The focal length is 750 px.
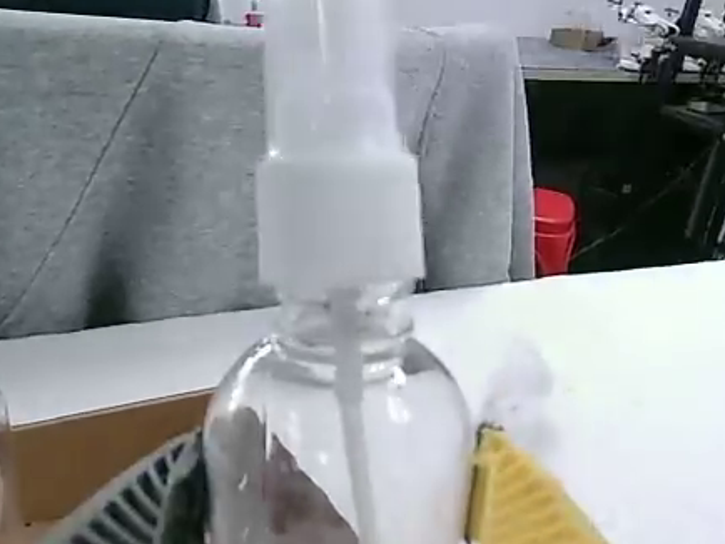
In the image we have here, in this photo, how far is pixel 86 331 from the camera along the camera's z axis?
0.515 meters

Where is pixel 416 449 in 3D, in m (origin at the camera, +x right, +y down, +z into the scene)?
(0.008, 0.026, 0.109)

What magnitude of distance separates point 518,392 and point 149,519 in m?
0.408

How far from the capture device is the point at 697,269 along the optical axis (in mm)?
698

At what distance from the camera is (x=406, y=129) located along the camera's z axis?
1.828ft

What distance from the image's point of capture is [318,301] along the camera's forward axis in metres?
0.101

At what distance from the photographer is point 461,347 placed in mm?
527

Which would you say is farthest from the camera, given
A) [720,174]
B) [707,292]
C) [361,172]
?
[720,174]

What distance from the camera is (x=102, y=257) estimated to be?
51.6 cm

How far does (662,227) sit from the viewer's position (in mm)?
2773

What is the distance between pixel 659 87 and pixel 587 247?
23.10 inches

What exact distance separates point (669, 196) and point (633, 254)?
0.234m

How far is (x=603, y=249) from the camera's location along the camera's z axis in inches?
111.41

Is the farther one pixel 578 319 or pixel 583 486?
pixel 578 319

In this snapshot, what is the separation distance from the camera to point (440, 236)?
0.615 m

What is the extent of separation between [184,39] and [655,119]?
98.20 inches

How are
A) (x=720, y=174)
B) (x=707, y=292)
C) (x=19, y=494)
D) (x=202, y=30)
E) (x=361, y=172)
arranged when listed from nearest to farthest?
(x=361, y=172)
(x=19, y=494)
(x=202, y=30)
(x=707, y=292)
(x=720, y=174)

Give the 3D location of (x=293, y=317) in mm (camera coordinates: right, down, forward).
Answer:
(-10, 6, 104)

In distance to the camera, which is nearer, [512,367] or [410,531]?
[410,531]

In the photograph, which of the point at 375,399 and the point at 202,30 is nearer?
the point at 375,399

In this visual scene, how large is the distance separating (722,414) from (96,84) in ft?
1.424

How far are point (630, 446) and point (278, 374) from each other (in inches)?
14.91

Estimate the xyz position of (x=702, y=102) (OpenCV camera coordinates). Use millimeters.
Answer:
(1098, -549, 2573)
